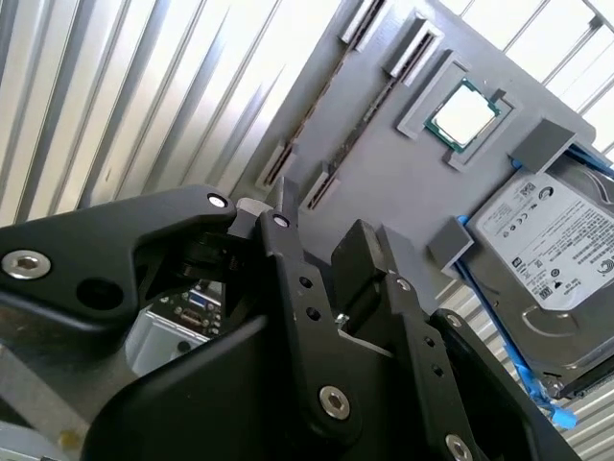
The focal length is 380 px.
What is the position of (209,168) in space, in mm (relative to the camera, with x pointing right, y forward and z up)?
(-74, 293, 47)

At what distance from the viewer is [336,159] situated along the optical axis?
276mm

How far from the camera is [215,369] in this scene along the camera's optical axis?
2.58 inches

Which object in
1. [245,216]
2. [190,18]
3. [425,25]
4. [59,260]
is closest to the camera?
[59,260]

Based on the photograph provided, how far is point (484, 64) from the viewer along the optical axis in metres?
0.249

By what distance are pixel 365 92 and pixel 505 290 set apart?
16.0 centimetres

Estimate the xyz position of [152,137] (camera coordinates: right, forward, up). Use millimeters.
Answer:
(-115, 283, 69)

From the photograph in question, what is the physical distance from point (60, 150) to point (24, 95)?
0.140 feet

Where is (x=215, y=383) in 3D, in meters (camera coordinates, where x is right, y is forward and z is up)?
(-0.015, 0.063, -0.026)

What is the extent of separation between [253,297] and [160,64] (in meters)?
0.225

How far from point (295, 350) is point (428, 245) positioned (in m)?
0.271

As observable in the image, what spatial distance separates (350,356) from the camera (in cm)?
8.2

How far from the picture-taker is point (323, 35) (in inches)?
9.64

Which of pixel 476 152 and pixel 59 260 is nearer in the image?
pixel 59 260

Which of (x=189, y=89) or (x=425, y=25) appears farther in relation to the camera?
(x=189, y=89)

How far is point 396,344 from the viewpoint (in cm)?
9.2

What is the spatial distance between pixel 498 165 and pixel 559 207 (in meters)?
0.063

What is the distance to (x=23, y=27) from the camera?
24.8cm

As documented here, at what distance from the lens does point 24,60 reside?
0.258 m

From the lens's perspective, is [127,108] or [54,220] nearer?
[54,220]

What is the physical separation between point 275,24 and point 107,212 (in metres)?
0.211

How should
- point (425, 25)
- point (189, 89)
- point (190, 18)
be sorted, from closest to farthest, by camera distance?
1. point (425, 25)
2. point (190, 18)
3. point (189, 89)

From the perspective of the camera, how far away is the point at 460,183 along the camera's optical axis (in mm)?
292
